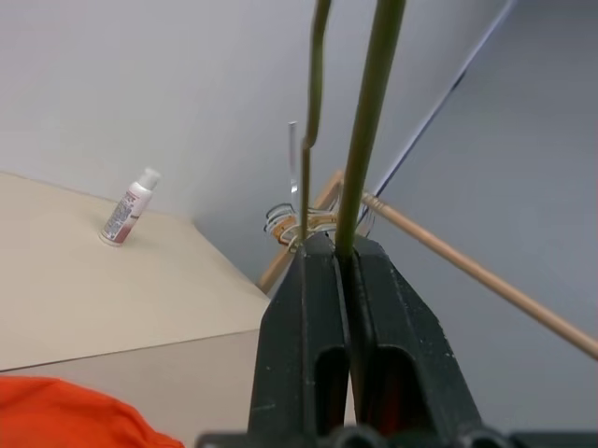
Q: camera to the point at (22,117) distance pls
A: 541mm.
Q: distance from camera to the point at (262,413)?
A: 57mm.
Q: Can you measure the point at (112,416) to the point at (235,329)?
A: 314mm.
